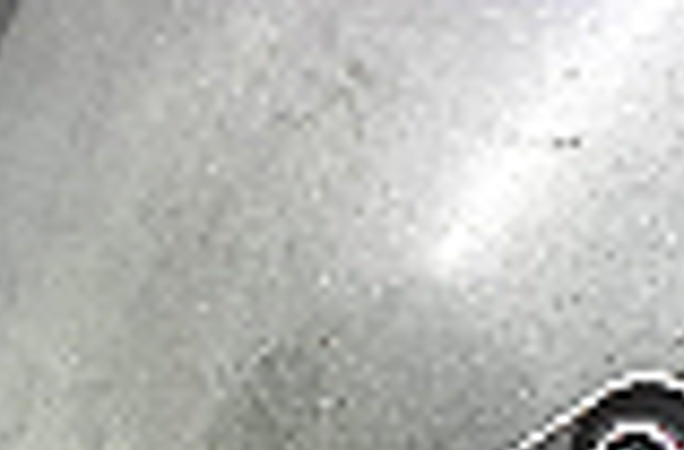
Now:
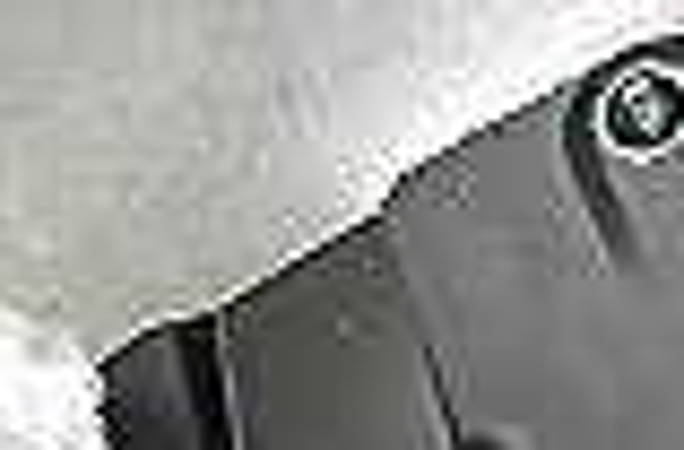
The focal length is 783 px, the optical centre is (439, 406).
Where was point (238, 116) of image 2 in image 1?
[291, 369]
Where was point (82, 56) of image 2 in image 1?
[149, 330]
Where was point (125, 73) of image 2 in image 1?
[188, 340]
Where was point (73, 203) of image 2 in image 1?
out of view
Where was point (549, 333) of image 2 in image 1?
out of view
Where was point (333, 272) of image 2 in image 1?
out of view
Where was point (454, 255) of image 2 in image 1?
out of view
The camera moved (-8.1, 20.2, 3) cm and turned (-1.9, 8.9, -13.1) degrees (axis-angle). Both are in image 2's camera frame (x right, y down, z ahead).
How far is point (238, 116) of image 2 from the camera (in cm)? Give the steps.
In image 1: (291, 369)
Lens distortion: small
Without the rotation = (291, 369) rotated by (1.9, -8.9, 13.1) degrees = (177, 293)
Disparity in y = 293 - 116 = 177 px
Pixels from centre = 293 - 406 = -113 px
Depth = (focal length * move down - pixels from centre * move ahead) / disparity = (783 * 20.2 - (-113) * 3) / 177 = (15816.6 - (-339)) / 177 = 16155.6 / 177 = 91.3 cm
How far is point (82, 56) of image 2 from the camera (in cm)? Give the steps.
In image 1: (149, 330)
Lens distortion: small
Without the rotation = (149, 330) rotated by (1.9, -8.9, 13.1) degrees = (31, 214)
Disparity in y = 214 - 56 = 158 px
Pixels from centre = 214 - 406 = -192 px
Depth = (focal length * move down - pixels from centre * move ahead) / disparity = (783 * 20.2 - (-192) * 3) / 158 = (15816.6 - (-576)) / 158 = 16392.6 / 158 = 103.8 cm
